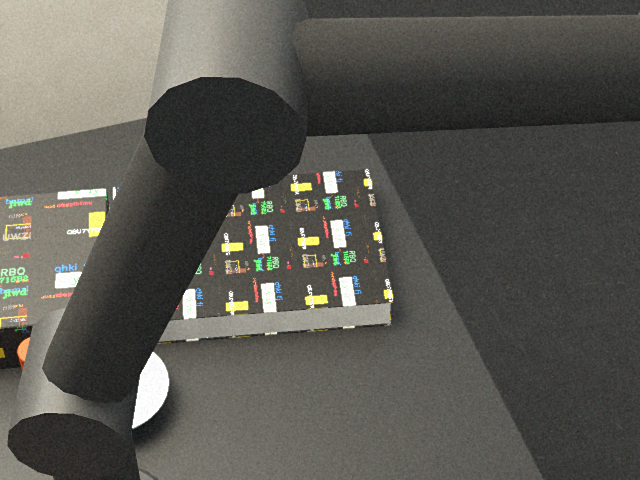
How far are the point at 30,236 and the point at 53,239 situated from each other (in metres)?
0.019

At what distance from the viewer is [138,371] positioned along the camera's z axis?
74.1 centimetres

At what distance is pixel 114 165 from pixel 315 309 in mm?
262

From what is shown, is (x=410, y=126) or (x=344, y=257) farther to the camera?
(x=344, y=257)

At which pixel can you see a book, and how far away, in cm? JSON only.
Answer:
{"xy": [290, 263], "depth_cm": 105.8}

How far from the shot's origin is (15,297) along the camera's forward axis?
1004 millimetres

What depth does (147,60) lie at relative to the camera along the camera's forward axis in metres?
1.390

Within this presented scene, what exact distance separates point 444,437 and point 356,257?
0.170 meters

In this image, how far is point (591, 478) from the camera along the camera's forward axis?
5.985 feet

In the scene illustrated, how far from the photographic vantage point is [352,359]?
3.378 feet

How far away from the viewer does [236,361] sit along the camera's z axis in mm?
1028

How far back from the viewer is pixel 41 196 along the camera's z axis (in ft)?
3.531

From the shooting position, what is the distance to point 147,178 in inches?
24.42

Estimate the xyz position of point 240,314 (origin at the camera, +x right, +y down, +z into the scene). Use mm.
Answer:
(-62, 58, 1023)

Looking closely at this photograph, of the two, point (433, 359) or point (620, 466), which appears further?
point (620, 466)

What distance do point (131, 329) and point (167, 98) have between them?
179 millimetres

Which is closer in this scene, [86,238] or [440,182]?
[86,238]

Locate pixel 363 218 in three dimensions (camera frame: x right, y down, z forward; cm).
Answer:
(3.6, -1.8, 109.2)
